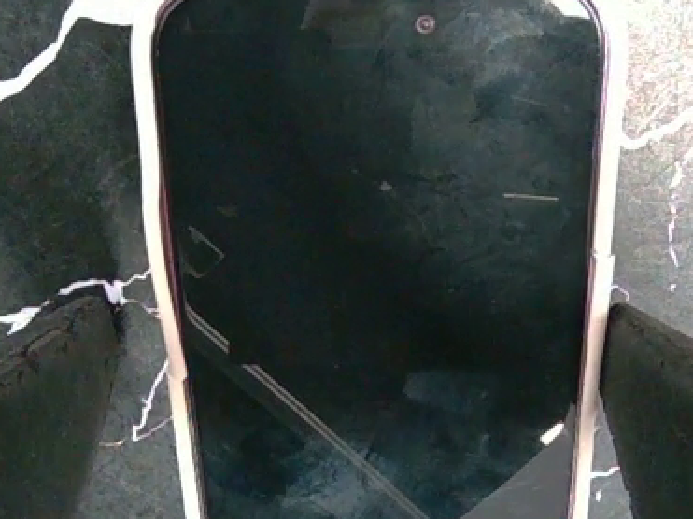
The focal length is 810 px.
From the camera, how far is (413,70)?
0.126 m

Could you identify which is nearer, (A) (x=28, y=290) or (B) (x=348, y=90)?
(B) (x=348, y=90)

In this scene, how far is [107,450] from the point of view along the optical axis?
164 millimetres

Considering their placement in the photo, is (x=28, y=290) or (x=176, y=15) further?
(x=28, y=290)

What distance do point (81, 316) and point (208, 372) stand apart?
0.024 m

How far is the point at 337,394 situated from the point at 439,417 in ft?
0.064

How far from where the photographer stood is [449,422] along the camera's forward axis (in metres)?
0.150

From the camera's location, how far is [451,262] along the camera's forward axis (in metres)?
0.138

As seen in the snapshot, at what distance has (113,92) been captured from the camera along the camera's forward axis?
0.136 metres

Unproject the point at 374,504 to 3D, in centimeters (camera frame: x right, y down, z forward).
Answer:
(0.5, 4.7, 15.8)

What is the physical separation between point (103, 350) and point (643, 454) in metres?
0.094

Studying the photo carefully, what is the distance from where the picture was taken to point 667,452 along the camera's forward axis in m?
0.116

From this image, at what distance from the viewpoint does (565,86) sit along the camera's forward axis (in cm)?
12.7

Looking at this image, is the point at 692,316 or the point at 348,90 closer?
the point at 348,90

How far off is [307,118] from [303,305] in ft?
0.109

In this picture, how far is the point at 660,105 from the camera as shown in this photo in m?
0.134

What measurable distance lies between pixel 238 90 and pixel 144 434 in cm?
7.4

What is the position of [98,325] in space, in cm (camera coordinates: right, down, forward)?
(-4.4, 1.2, 14.5)

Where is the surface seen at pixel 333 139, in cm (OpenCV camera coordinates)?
(-0.2, -2.0, 13.0)

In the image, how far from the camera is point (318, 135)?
13.0 cm

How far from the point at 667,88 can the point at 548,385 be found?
56 millimetres
